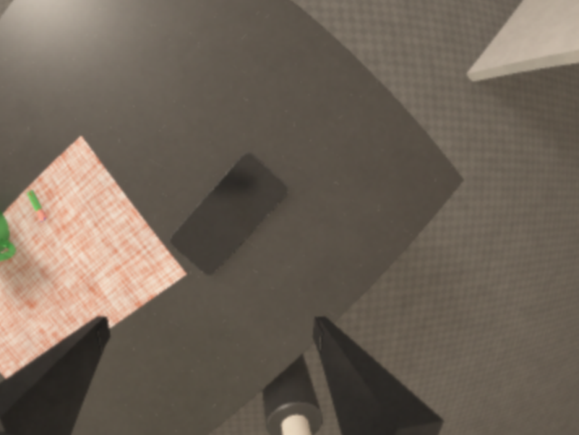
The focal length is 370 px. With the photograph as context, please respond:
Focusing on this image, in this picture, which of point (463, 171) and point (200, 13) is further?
point (463, 171)

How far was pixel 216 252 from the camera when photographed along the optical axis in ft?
1.465

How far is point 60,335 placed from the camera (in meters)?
0.443

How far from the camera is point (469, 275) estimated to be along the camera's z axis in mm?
1424

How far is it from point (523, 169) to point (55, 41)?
165.1 cm

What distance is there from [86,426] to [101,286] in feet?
0.905

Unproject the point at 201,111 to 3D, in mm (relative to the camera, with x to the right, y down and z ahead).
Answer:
(-102, -129, 420)

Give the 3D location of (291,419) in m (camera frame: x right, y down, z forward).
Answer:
(0.010, 0.299, 0.491)

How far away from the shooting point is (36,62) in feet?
1.215

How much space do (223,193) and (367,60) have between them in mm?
994

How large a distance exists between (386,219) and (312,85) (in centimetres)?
19.8

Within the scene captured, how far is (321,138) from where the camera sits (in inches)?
17.62

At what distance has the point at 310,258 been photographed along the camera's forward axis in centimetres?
47.5

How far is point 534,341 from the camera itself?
1.583 meters

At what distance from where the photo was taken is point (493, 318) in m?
1.497
